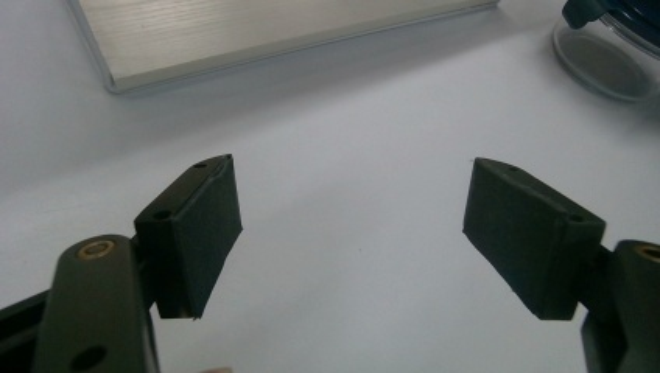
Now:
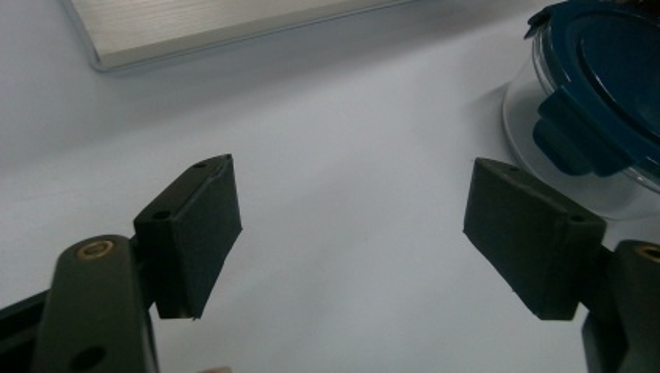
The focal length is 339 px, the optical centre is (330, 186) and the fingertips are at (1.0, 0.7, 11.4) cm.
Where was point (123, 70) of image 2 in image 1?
[137, 92]
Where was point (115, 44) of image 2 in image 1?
[129, 68]
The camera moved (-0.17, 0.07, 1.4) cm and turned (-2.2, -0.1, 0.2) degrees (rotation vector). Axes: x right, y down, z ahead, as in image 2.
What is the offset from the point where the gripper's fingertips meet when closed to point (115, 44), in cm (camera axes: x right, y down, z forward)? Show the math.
Same point in image 1: (129, 68)
Lens distortion: small, but the parallax is too slight for a reliable depth
Depth ≈ 19.0 cm
Right of the camera ≈ -12.2 cm
Down from the camera ≈ -8.1 cm
Offset = (right, down, depth) − fingertips = (-12.2, -8.1, 19.0) − (1.0, 0.7, 11.4) = (-13.2, -8.8, 7.6) cm
If I closed now, would that point be between the fingertips? no
